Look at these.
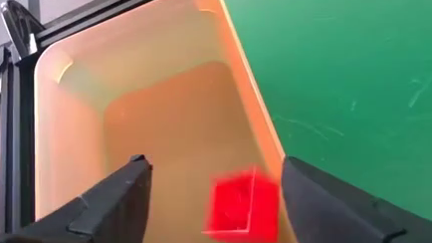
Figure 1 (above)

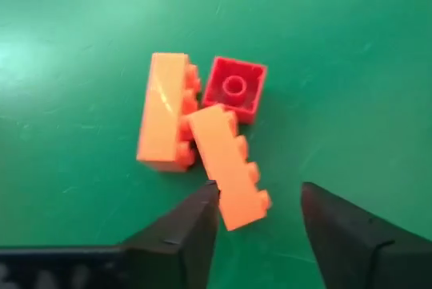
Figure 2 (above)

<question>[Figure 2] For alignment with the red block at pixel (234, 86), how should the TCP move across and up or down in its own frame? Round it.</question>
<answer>0.01 metres left / 0.03 metres up.</answer>
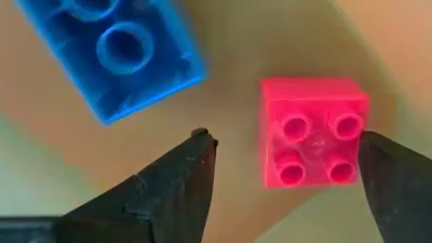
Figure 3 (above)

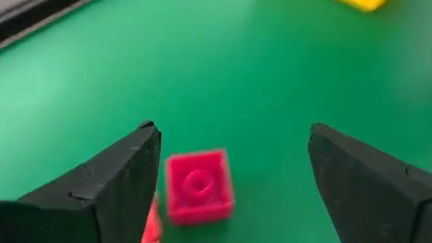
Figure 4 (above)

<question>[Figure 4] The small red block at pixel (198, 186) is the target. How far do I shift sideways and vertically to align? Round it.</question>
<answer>0.02 metres left / 0.06 metres down.</answer>
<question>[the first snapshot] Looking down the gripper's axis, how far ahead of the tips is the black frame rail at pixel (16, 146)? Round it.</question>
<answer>0.15 metres.</answer>
